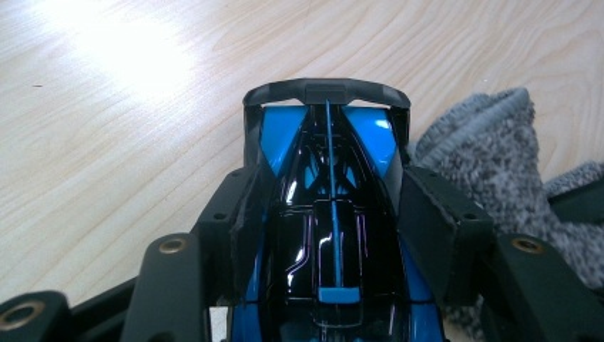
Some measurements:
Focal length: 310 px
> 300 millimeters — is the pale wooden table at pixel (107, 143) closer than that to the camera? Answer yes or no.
Yes
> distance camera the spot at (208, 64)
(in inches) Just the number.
7.3
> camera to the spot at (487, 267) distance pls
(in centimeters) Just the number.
6.3
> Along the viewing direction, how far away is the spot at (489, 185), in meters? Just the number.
0.092
